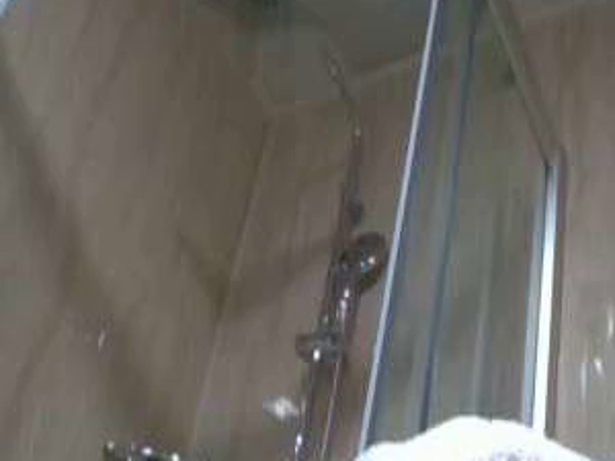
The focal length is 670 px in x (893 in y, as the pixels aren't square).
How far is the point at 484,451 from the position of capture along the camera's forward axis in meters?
0.201

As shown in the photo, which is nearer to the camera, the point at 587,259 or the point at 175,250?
the point at 587,259

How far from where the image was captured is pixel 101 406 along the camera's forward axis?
1396 millimetres

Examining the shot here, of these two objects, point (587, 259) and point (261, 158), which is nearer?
point (587, 259)

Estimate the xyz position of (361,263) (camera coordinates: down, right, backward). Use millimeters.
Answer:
(53, 119, -1422)

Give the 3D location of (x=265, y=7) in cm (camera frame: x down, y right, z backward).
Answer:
(-38.4, -8.9, -163.1)

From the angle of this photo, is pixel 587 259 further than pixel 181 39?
No

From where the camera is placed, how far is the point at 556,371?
1097 mm

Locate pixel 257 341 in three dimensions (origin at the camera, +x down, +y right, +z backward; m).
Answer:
(0.194, -0.111, -1.555)

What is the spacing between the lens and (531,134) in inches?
47.93

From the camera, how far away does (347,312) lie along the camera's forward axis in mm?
1398

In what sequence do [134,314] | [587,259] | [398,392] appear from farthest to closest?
[134,314]
[587,259]
[398,392]

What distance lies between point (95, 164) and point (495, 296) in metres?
0.862

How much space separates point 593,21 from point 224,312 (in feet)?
3.212

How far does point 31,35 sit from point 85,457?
2.028ft

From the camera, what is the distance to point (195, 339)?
63.24 inches

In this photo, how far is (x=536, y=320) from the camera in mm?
1113

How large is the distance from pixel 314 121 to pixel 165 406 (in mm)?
648

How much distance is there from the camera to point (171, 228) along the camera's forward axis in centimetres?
158.6

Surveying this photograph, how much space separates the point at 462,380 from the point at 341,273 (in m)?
0.568

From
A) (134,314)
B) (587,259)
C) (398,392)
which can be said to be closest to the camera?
(398,392)

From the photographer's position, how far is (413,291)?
0.831m

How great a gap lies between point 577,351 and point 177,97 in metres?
1.020
